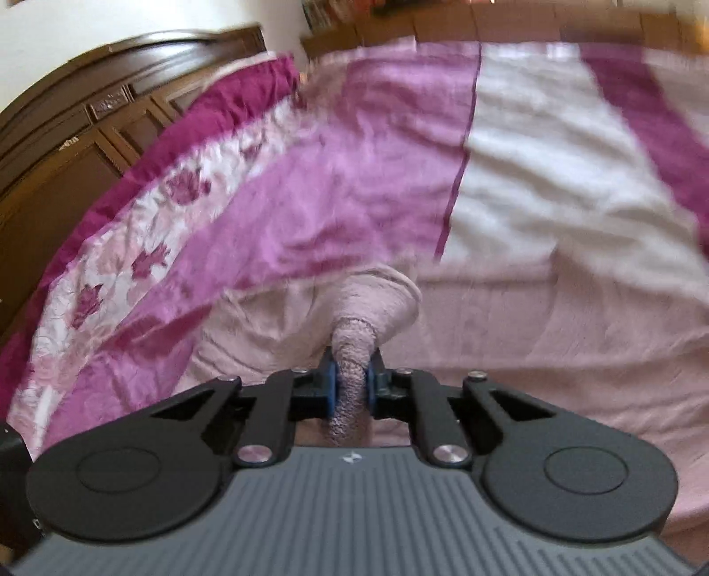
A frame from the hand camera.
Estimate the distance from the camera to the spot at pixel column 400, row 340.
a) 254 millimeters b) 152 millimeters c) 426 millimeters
a) 254 millimeters

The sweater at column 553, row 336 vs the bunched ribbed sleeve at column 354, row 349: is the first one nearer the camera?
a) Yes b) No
b) No

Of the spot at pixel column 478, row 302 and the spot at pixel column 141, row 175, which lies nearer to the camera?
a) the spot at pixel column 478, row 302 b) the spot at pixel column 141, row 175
a) the spot at pixel column 478, row 302

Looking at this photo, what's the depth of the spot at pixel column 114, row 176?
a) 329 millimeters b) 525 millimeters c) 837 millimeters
c) 837 millimeters

